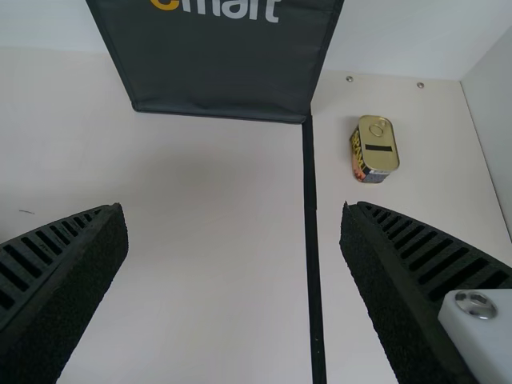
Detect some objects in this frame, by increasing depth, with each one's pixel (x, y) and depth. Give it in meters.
- black emart bag: [262, 60], 0.427 m
- gold rectangular tin can: [374, 153], 0.469 m

